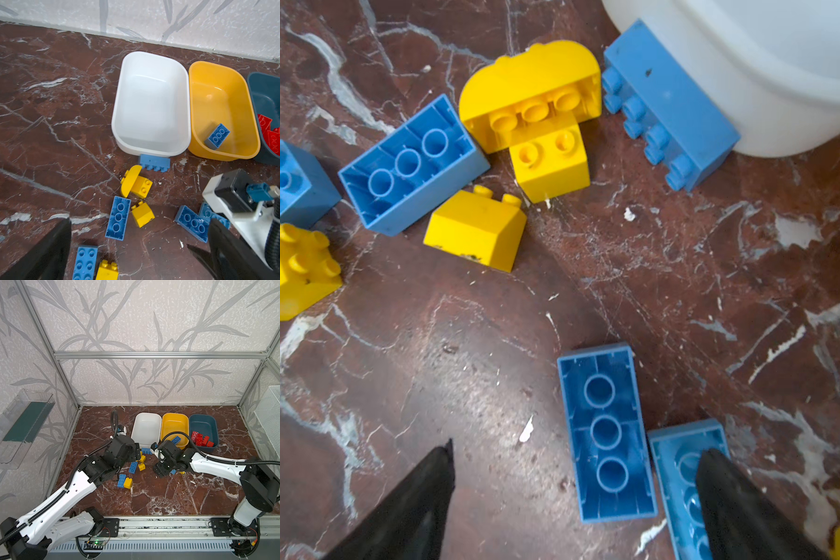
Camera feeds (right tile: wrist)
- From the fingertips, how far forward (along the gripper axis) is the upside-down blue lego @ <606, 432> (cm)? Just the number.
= 3.3
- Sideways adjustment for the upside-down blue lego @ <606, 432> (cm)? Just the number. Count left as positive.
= -1.7
